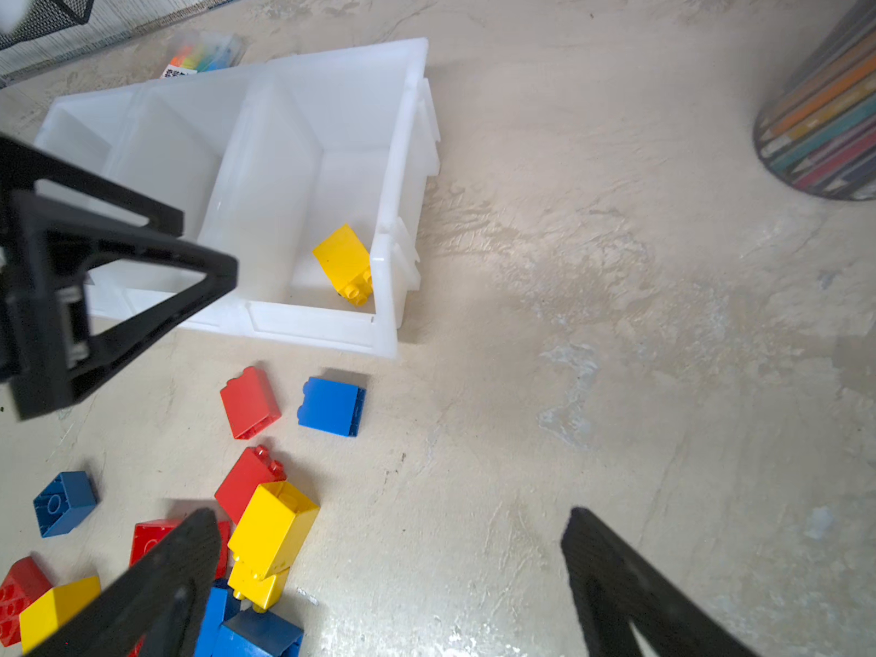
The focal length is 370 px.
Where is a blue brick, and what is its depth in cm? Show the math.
Pixel: (63, 505)
Endpoints: (55, 478), (72, 529)
Apparent size = √((72 − 55)² + (529 − 478)²) = 54 px
Actual size ≈ 4.0 cm
Distance from the camera = focal length × actual size / apparent size = 370 × 4.0 / 54 = 27.4 cm
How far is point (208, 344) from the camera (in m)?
0.315
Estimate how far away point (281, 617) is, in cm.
23.6
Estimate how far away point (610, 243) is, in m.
0.239
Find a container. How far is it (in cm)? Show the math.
Pixel: (293, 147)
Endpoints: (227, 69), (266, 338)
Apparent size = √((266 − 227)² + (338 − 69)²) = 272 px
Actual size ≈ 19.1 cm
Distance from the camera = focal length × actual size / apparent size = 370 × 19.1 / 272 = 26.0 cm
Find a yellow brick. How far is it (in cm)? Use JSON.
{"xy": [63, 600], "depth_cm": 26.0}
